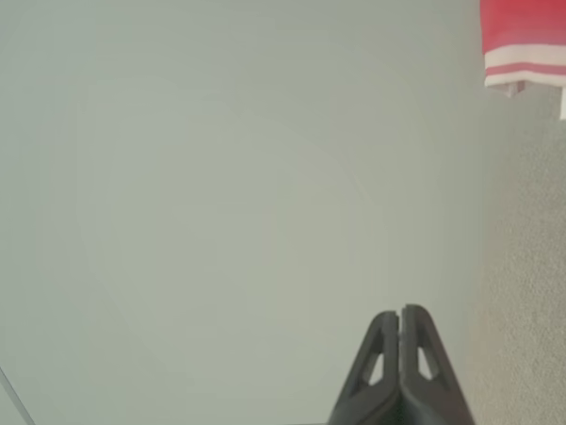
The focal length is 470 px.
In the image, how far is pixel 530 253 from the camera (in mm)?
281

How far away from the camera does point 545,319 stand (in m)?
0.251

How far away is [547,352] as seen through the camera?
0.809ft

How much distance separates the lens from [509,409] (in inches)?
12.62

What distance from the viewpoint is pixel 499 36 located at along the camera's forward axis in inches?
7.29

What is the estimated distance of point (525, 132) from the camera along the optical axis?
29.7cm

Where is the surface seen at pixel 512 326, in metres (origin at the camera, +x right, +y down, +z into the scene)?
(0.167, 0.084, 0.311)

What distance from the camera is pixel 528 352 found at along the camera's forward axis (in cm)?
27.8

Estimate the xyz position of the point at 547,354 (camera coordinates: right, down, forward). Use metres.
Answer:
(0.156, 0.085, 0.247)

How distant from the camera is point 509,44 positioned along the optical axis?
180 millimetres

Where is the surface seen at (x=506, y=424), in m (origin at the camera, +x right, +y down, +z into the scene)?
(0.171, 0.167, 0.326)

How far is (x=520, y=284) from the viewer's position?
0.977 ft
